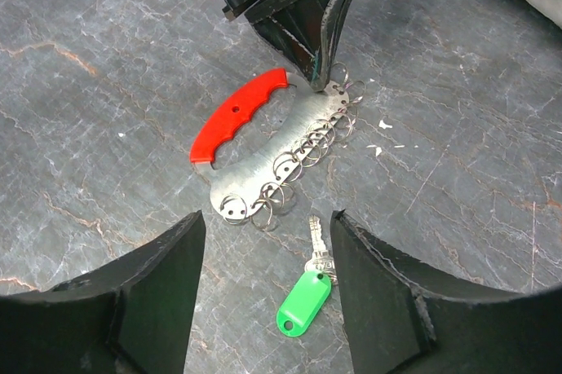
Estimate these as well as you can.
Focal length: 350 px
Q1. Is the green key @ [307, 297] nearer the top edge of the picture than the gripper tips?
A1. No.

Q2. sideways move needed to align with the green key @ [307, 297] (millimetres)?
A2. Right 26 millimeters.

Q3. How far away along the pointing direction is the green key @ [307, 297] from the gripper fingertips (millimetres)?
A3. Roughly 7 millimeters.

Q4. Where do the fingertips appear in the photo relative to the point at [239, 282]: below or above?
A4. Above.

